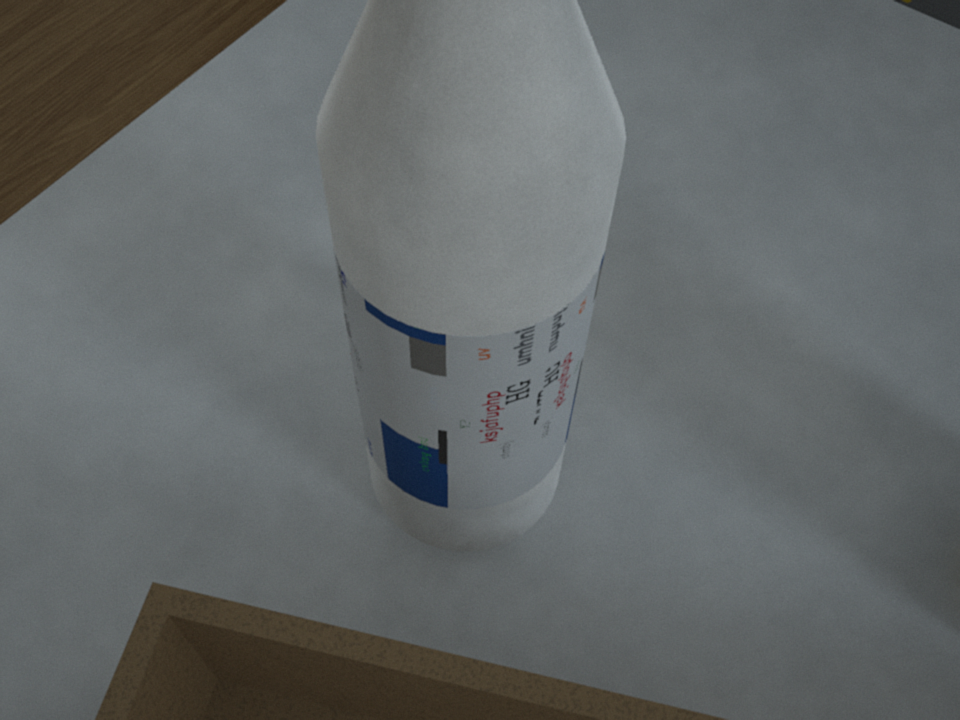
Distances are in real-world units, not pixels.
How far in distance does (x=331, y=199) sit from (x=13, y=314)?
257 mm

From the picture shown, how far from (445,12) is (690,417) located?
25.7 cm

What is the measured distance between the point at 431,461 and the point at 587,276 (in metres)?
0.09

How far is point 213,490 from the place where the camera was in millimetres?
398

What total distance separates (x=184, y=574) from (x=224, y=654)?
2.60 inches

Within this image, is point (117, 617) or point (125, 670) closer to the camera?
point (125, 670)

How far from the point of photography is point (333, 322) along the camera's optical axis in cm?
44.1

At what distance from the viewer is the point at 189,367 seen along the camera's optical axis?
1.402ft

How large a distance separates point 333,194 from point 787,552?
241mm

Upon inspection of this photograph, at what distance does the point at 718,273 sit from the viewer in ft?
1.51

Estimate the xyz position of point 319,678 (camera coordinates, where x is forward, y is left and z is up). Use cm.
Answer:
(32.0, 5.1, -10.1)

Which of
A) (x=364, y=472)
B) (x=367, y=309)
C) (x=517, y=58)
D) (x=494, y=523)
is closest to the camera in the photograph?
(x=517, y=58)

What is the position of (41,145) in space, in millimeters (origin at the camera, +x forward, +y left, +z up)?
(1309, 567, 277)

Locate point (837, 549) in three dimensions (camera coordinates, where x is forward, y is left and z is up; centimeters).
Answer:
(39.0, -13.8, -7.3)

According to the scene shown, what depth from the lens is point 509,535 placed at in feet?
1.26

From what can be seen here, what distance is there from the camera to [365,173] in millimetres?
228

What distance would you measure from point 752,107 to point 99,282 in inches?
12.93

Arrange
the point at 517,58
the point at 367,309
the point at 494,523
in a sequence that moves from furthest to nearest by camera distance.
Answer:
the point at 494,523 → the point at 367,309 → the point at 517,58

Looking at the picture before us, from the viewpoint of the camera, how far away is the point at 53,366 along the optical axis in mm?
426

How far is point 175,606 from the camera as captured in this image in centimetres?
29.7

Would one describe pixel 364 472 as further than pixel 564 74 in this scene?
Yes

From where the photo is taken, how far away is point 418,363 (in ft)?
0.90

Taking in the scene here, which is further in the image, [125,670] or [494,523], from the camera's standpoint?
[494,523]
